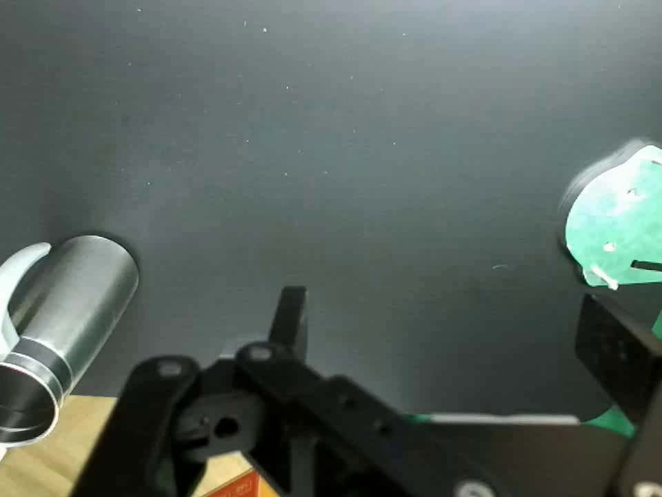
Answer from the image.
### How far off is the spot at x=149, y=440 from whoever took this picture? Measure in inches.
Roughly 3.5 inches from the viewpoint.

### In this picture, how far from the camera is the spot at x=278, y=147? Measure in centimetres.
Around 56.8 centimetres.

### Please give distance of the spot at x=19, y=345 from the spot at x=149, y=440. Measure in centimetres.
38.4 centimetres

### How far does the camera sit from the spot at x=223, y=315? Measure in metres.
0.651 metres from the camera.

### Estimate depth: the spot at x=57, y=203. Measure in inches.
Estimated at 22.6 inches.

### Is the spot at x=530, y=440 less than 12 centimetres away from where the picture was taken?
Yes

